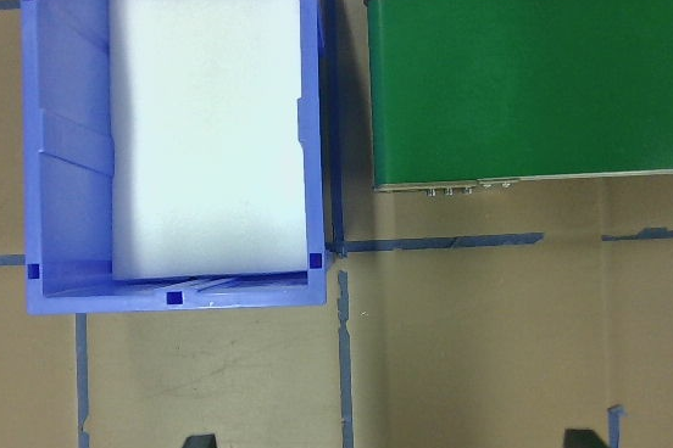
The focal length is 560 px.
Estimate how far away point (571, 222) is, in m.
0.511
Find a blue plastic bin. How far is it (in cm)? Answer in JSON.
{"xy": [68, 145], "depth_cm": 43.8}
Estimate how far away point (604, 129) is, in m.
0.444
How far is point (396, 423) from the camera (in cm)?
51.3
